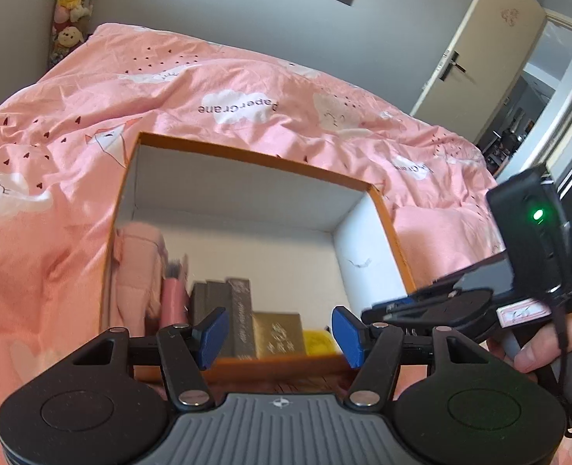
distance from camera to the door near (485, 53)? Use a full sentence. In camera coordinates, the door near (485, 53) has a depth of 1.420 metres.
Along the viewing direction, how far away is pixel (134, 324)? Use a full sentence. The z-distance from the camera to pixel (134, 324) is 0.173 metres.
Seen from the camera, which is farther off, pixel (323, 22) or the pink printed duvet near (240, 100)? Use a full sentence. Of pixel (323, 22) and the pink printed duvet near (240, 100), the one sitting further away is pixel (323, 22).
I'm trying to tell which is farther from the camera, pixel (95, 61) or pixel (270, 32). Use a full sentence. Comparing pixel (270, 32) and pixel (95, 61), the more distant object is pixel (270, 32).
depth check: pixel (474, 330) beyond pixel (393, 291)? Nope.
